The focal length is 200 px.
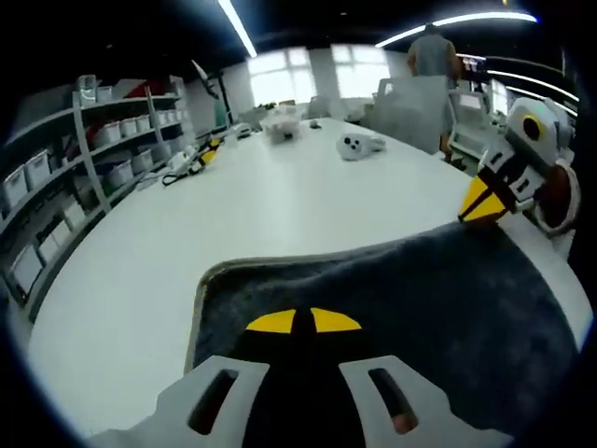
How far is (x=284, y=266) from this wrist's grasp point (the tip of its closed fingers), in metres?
0.05

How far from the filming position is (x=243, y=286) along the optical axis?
0.16m

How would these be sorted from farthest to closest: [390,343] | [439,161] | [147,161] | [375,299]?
[147,161] → [439,161] → [375,299] → [390,343]

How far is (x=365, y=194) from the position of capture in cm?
27.0

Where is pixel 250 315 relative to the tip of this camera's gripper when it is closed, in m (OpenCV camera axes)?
(-0.036, 0.019, 0.009)

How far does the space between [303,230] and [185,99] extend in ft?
16.54

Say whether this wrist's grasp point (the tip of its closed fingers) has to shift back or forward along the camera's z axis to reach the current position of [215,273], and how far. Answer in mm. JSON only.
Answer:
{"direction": "forward", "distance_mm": 36}

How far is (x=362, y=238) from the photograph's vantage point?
0.20 meters

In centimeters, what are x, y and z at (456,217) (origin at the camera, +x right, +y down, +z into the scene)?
(19.0, -0.6, 18.9)

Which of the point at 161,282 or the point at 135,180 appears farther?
the point at 135,180

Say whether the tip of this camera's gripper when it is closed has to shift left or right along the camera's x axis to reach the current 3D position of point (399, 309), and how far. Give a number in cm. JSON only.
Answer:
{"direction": "right", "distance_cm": 7.2}

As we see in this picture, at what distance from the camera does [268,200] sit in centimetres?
30.7

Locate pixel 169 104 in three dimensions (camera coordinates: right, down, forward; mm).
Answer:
(-2754, -2472, 2859)

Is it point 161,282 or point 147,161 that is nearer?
point 161,282

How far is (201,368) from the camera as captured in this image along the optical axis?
5.1cm

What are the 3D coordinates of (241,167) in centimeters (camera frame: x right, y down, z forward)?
(-16.9, -15.4, 51.7)

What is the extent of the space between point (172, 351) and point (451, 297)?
0.23 meters

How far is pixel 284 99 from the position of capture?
4430mm

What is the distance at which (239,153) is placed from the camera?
0.71 m

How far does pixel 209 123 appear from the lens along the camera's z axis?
4.16 meters

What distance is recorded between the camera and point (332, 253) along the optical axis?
180 mm

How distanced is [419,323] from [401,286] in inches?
1.35

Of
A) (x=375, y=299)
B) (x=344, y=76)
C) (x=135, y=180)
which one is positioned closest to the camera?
(x=375, y=299)

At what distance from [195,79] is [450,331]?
5.89 m

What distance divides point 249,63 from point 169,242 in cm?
567.3

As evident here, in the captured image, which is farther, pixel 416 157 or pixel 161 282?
pixel 416 157

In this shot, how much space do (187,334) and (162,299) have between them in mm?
66
